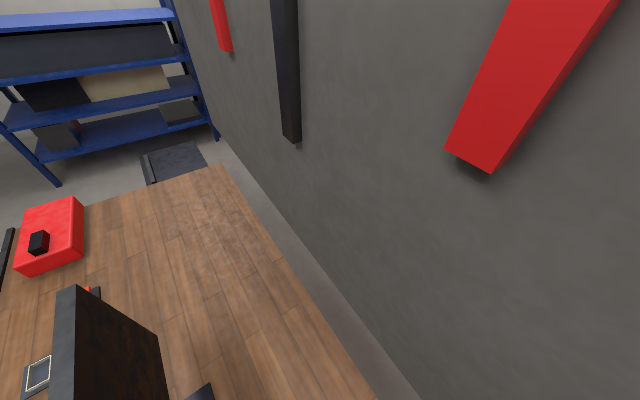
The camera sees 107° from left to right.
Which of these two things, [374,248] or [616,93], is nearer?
[616,93]

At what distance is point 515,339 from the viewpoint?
349mm

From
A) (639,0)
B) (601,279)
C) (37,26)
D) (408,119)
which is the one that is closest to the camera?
(639,0)

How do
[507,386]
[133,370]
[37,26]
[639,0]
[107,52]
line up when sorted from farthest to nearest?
[107,52], [37,26], [133,370], [507,386], [639,0]

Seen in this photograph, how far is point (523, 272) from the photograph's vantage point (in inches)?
11.84

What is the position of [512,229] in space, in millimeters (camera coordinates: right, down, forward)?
(237, 36, 291)

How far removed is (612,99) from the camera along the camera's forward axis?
18.9 cm

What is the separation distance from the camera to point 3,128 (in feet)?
8.374

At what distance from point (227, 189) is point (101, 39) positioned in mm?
2600

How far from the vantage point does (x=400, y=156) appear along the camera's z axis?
393 millimetres

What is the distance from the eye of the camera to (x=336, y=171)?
58.0 cm

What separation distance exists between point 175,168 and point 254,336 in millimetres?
1666

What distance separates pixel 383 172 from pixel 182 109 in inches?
170.37

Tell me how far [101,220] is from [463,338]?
2100mm

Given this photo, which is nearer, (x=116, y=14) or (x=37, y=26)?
(x=37, y=26)

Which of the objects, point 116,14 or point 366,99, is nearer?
point 366,99

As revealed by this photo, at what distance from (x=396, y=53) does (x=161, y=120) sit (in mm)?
4362

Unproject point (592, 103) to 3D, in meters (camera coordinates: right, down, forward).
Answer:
(0.228, -0.081, 0.198)

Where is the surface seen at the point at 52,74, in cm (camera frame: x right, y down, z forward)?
(-290.9, -136.5, 257.5)

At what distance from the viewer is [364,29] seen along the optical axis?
35.4 cm

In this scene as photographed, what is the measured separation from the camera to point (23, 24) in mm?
2324

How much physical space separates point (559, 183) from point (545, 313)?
0.579 ft

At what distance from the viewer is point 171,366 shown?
104.1 cm
